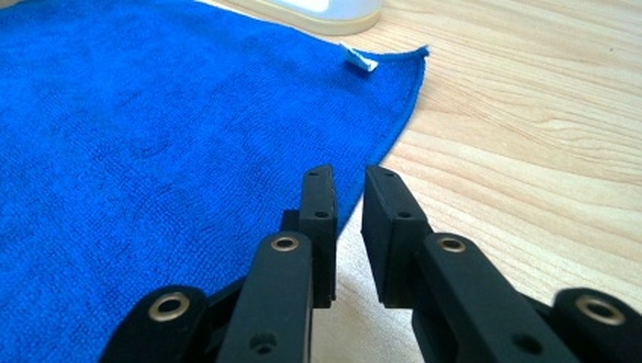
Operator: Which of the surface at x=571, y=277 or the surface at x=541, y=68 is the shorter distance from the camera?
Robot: The surface at x=571, y=277.
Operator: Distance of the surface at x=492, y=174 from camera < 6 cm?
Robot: Nope.
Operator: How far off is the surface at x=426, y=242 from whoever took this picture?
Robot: 7.0 cm.
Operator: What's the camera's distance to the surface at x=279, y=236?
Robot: 7.3 cm.
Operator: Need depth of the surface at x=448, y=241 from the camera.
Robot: 7.1 cm.
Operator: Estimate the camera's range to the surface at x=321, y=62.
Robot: 20.3 cm.
